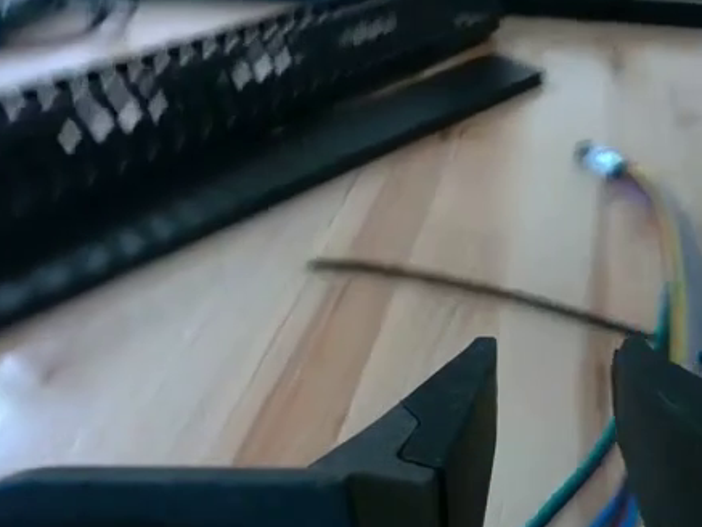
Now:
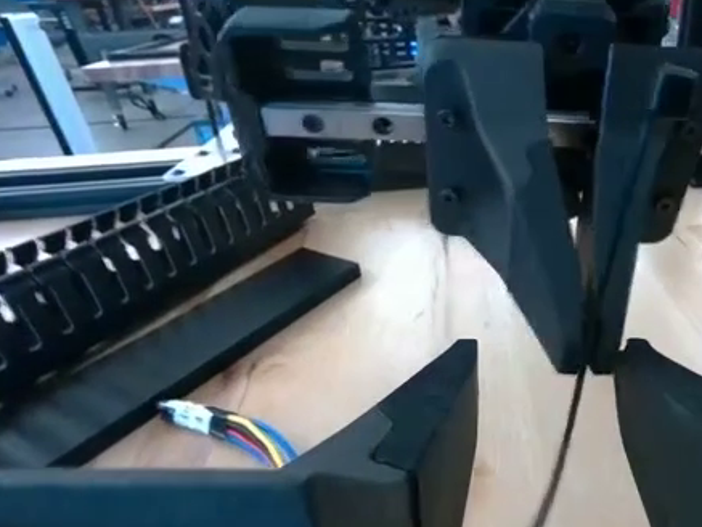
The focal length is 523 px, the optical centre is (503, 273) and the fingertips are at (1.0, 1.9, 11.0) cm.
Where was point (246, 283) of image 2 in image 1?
[446, 74]
